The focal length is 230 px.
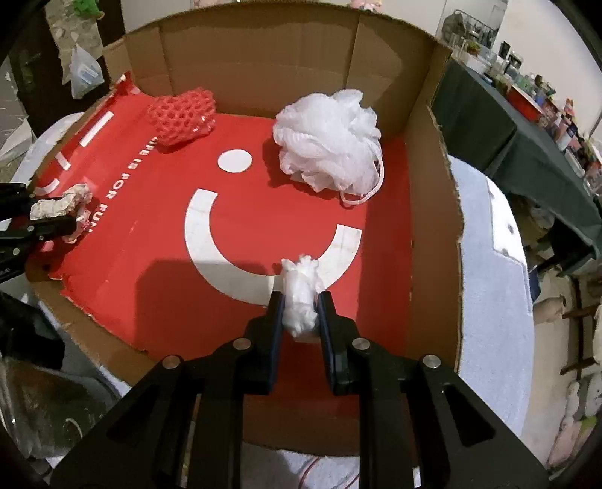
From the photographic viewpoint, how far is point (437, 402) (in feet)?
0.143

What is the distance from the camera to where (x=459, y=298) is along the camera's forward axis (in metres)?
0.073

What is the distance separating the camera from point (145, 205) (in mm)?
164

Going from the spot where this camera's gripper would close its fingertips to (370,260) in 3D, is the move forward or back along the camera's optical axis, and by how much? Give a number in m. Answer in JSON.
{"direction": "forward", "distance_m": 0.025}

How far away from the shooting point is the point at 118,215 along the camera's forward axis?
157 millimetres

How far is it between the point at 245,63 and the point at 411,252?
0.705 feet

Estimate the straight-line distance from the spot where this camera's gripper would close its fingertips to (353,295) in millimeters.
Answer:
37

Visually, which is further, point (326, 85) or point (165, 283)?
point (326, 85)

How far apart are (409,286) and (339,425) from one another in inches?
3.56

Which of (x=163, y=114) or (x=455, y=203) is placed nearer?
(x=455, y=203)

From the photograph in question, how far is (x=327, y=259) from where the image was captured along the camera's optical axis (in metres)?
0.154

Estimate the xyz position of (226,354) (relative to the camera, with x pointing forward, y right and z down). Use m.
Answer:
(0.067, -0.024, 0.038)

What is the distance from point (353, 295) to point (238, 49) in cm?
23.0

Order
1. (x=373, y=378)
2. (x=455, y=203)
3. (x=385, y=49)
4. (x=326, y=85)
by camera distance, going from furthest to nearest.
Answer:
(x=326, y=85) > (x=385, y=49) > (x=455, y=203) > (x=373, y=378)

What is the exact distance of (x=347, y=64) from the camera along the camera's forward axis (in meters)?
0.155

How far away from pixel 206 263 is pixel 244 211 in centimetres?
4.8

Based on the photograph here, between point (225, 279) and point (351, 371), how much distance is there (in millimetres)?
101

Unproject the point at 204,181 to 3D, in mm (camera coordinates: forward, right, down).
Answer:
(179, -79, -49)

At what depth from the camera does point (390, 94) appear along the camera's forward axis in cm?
16.6

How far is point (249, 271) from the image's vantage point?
0.146m

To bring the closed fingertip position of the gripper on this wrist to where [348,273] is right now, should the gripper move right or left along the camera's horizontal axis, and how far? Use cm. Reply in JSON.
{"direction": "right", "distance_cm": 3.2}

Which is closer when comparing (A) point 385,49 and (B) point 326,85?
(A) point 385,49

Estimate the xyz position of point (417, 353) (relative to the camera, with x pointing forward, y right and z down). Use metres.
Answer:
(0.090, 0.056, 0.054)

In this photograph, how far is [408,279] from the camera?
12.5 cm

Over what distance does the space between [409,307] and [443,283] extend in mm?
31

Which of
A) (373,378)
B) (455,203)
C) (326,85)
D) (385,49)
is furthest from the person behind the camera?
(326,85)

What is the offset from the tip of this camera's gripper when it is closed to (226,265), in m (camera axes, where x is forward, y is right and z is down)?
(0.017, -0.048, -0.020)
